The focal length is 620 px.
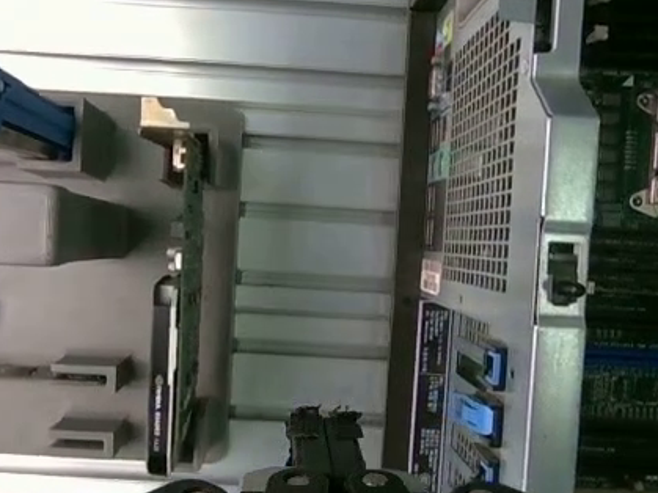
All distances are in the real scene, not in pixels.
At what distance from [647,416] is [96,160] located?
0.341 meters

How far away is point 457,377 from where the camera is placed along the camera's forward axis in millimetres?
339

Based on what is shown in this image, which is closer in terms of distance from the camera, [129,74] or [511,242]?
[511,242]

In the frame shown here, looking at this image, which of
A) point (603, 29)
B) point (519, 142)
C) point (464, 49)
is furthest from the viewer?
point (603, 29)

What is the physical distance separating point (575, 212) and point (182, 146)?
0.542ft

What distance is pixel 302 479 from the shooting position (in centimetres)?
11.1

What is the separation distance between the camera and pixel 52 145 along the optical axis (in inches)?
11.52

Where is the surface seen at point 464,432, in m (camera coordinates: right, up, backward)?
(0.066, -0.092, -0.308)

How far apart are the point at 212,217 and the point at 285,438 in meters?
0.137

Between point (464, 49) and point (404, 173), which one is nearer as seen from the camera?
point (464, 49)

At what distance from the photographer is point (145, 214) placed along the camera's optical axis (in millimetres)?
349

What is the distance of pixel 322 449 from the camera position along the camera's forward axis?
0.441 ft

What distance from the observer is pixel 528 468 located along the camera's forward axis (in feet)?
0.656

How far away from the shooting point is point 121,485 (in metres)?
0.355

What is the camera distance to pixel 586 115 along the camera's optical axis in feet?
0.655

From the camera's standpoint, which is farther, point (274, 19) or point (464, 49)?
point (274, 19)

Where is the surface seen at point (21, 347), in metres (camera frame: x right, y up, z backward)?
(-0.177, -0.058, -0.343)

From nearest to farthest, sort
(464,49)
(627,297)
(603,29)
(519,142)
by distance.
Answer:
(519,142) < (464,49) < (603,29) < (627,297)

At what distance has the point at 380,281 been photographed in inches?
14.31

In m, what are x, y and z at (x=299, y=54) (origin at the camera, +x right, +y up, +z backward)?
(-0.018, 0.111, -0.358)

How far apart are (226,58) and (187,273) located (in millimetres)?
141

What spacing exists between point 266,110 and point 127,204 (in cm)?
9.6

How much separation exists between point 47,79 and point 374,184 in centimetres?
19.9
